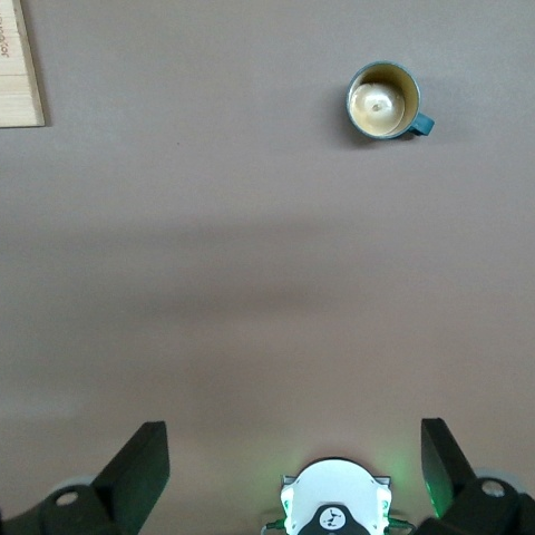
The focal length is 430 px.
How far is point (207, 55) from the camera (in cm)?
55.6
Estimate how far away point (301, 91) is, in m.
0.563
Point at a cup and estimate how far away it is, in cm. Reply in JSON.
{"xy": [382, 94], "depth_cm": 55.9}
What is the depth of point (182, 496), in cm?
76.1
